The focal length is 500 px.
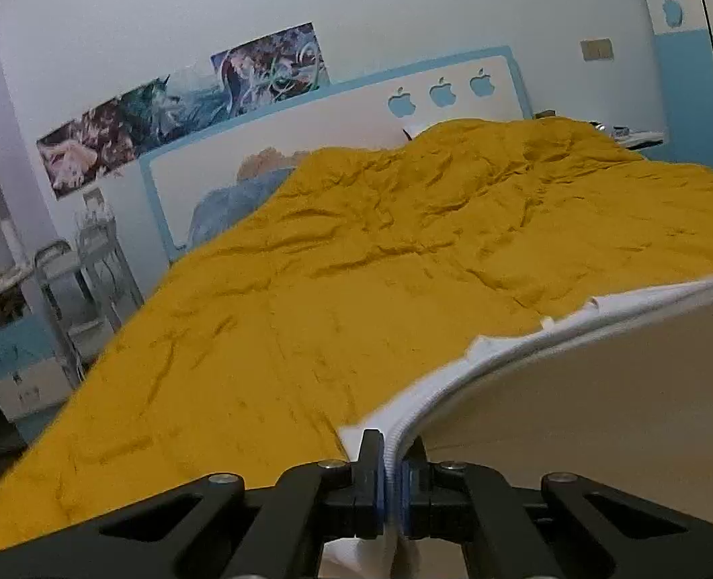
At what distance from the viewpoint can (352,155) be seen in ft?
5.10

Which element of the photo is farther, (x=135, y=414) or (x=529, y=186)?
(x=529, y=186)

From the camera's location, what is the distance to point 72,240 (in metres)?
1.73

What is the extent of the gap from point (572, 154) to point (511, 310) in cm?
100.3

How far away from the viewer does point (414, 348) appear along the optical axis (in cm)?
64.6

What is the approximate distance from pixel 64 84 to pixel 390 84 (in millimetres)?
1410

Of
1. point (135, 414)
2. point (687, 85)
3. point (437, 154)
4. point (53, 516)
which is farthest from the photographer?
point (687, 85)

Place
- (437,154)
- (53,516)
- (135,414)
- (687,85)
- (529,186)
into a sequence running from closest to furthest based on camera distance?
(53,516), (135,414), (529,186), (437,154), (687,85)

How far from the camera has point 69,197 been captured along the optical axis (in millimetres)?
1917

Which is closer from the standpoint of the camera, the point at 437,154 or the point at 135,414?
the point at 135,414

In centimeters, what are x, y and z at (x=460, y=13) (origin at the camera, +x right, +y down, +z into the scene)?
(40.8, -115.5, 180.3)

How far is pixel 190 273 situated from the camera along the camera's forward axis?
118.1 cm

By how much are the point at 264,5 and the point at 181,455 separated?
1.81m

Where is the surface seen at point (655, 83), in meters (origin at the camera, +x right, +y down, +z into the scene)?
(1.386, -1.010, 1.895)

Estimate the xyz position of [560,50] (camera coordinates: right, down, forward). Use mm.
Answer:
(862, -1065, 1856)

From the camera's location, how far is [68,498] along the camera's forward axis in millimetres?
505

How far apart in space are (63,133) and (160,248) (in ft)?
2.31

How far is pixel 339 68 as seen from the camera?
185.4 centimetres

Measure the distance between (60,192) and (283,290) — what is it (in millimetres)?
1492

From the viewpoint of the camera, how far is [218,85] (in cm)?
184.1

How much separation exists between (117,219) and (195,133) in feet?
1.65

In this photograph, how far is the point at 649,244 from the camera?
67.8cm

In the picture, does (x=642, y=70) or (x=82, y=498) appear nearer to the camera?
(x=82, y=498)
